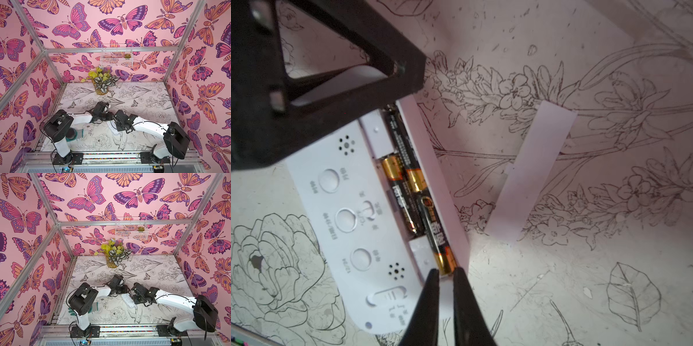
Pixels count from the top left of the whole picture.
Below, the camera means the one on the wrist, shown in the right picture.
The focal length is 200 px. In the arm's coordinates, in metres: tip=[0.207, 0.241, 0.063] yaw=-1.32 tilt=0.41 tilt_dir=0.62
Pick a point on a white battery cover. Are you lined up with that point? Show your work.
White battery cover: pixel (530, 171)
Where the gripper would land: (450, 266)
Gap right in the picture ≈ 0.050 m
Gap up in the picture ≈ 0.047 m
Picture right, in the arm's axes = (cos(yaw), sin(yaw)) = (cos(-1.32), sin(-1.32)) = (0.248, -0.969)
Picture up, in the arm's axes = (-sin(yaw), cos(yaw)) = (0.969, 0.248)
Move = gap right · picture right + gap up · picture up = 0.050 · (0.248, -0.969) + 0.047 · (0.969, 0.248) = (0.058, -0.037) m
Goal = tip + move = (0.207, 0.241) + (0.058, -0.037) = (0.265, 0.204) m
Length of the move = √(0.058² + (-0.037)²) = 0.069 m
Lined up (within 0.02 m)? 0.069 ≥ 0.02, so no
